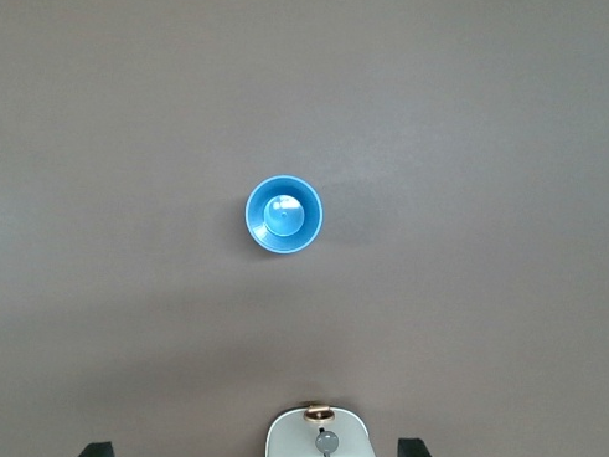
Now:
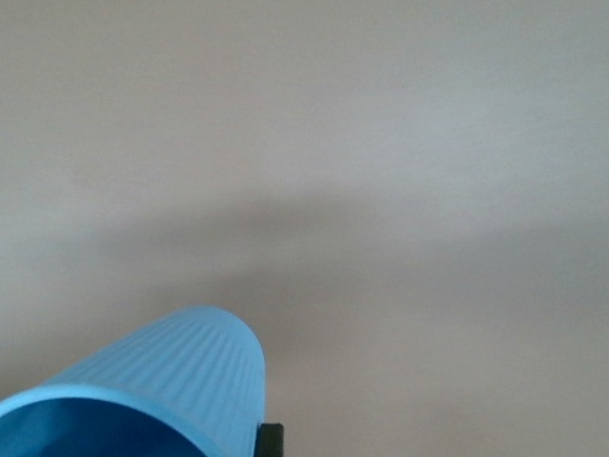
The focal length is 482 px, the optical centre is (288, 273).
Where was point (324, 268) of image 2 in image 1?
[178, 173]
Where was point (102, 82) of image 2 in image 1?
[35, 46]
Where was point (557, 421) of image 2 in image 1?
[324, 274]
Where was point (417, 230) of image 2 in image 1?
[236, 149]
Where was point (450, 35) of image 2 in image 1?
[253, 33]
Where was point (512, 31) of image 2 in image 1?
[288, 33]
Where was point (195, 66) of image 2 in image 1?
[98, 40]
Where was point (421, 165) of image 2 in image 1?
[237, 109]
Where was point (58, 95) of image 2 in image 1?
[5, 52]
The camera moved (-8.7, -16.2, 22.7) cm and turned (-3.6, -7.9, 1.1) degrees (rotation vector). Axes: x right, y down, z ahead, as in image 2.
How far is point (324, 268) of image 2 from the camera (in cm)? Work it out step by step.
In image 1: (178, 173)
Lens distortion: small
Corrected for the turn = (178, 173) rotated by (3.6, 7.9, -1.1) degrees = (243, 145)
Parallax in y = 145 − 268 = -123 px
Pixels from centre = 145 − 273 = -128 px
Depth = (focal length × move down − pixels from centre × move ahead) ÷ parallax = (482 × (-16.2) − (-128) × 22.7) ÷ (-123) = (-7808.4 − (-2905.6)) ÷ (-123) = -4902.8 ÷ (-123) = 39.9 cm
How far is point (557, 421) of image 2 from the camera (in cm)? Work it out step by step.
In image 1: (324, 274)
Lens distortion: small
Corrected for the turn = (324, 274) rotated by (3.6, 7.9, -1.1) degrees = (392, 242)
Parallax in y = 242 − 421 = -179 px
Pixels from centre = 242 − 273 = -31 px
Depth = (focal length × move down − pixels from centre × move ahead) ÷ parallax = (482 × (-16.2) − (-31) × 22.7) ÷ (-179) = (-7808.4 − (-703.7)) ÷ (-179) = -7104.7 ÷ (-179) = 39.7 cm
